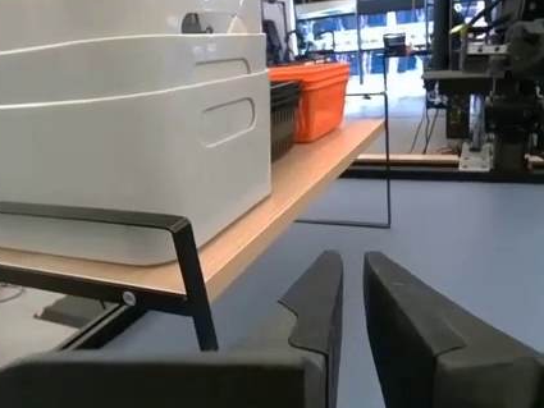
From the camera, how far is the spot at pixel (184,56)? roughly 19.3 centimetres
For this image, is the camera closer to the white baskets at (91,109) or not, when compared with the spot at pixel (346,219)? yes
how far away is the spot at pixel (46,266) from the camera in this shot roughly 22.3 centimetres
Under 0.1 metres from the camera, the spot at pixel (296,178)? no
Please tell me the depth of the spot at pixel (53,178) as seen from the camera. roughly 20.7 centimetres
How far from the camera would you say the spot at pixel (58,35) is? roughly 17.0 centimetres
